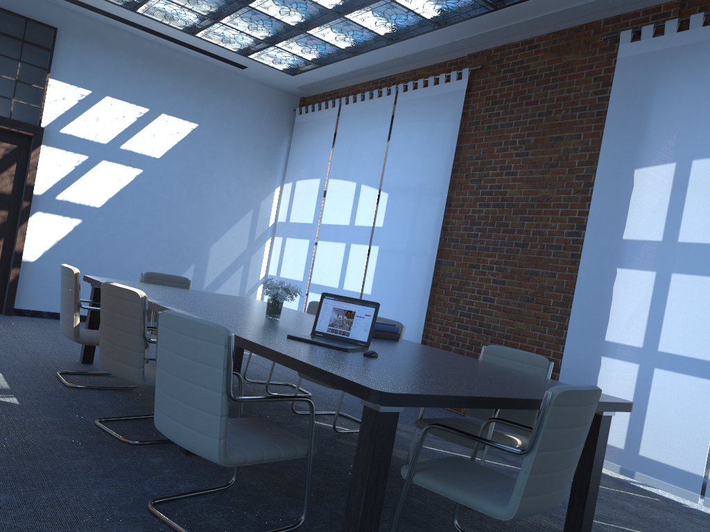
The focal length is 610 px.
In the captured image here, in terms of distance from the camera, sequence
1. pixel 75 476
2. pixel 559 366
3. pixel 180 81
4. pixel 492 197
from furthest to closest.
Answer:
pixel 180 81
pixel 492 197
pixel 559 366
pixel 75 476

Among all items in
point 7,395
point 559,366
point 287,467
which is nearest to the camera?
point 287,467

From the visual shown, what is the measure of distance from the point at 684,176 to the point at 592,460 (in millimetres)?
2754

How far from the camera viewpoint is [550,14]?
578cm

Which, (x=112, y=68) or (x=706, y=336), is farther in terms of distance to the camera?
(x=112, y=68)

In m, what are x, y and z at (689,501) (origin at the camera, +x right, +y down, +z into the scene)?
(2.51, 1.58, 4.62)

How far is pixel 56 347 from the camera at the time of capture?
6271 millimetres

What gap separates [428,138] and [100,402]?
4730 mm

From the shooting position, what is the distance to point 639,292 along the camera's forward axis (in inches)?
197

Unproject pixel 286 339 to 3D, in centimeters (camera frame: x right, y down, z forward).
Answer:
(-38, 27, 338)

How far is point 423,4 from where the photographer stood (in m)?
6.08

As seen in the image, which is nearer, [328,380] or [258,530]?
[328,380]

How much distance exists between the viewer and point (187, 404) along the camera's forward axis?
8.42ft

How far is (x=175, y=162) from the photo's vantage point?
8.93 meters

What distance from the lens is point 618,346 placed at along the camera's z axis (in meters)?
5.09

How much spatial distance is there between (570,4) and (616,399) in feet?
12.9

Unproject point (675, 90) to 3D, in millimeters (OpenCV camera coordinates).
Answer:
(2608, -1629, 4997)

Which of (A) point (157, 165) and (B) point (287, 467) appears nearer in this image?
(B) point (287, 467)

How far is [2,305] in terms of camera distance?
7879 millimetres

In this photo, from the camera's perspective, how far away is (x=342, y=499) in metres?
3.37

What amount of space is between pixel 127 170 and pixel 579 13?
19.8 feet

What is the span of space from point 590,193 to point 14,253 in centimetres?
682

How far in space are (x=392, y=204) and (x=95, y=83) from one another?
429cm
